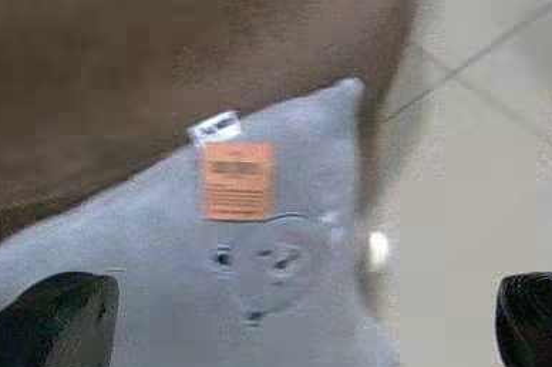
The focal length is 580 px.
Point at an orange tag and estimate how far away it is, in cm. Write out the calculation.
Pixel: (236, 179)
Endpoints: (236, 141), (236, 221)
Size in the image = 221 − 141 = 80 px
Actual size ≈ 4.9 cm
Distance = focal length × actual size ÷ size in the image = 580 × 4.9 ÷ 80 = 35.5 cm
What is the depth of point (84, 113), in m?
0.40
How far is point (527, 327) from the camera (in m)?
0.09
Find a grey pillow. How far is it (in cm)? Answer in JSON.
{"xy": [236, 320], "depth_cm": 39.0}
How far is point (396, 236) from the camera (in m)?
0.76
